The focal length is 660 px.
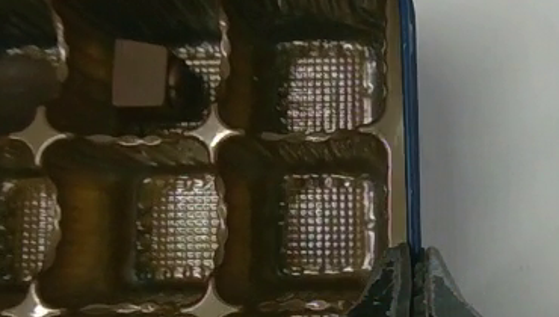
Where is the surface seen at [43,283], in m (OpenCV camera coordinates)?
(-0.056, 0.031, 0.172)

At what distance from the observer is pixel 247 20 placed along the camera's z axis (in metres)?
0.187

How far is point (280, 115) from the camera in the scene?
0.199 metres

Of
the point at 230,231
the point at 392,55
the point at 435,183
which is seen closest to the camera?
the point at 392,55

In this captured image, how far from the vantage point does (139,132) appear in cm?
19.8

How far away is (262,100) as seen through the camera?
0.647ft

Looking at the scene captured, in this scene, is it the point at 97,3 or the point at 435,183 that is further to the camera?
the point at 435,183

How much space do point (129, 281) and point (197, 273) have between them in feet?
0.063

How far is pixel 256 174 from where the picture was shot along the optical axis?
7.59 inches

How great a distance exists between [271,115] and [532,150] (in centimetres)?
8.5

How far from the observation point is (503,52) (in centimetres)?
21.0

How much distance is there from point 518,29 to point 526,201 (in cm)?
5.8

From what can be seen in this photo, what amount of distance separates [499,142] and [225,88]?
89mm

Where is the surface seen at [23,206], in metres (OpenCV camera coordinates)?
(-0.076, 0.015, 0.219)

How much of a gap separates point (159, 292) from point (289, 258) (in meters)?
0.040

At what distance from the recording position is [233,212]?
0.610 feet

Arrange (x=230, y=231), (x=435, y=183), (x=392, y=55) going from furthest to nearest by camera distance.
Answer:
(x=435, y=183) → (x=230, y=231) → (x=392, y=55)

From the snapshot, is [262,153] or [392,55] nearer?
[392,55]

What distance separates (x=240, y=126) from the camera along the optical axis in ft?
0.609

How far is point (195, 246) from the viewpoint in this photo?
207mm

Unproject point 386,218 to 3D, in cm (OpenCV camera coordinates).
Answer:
(3.2, 1.8, 19.2)

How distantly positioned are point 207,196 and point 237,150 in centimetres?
2.9

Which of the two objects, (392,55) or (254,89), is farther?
(254,89)
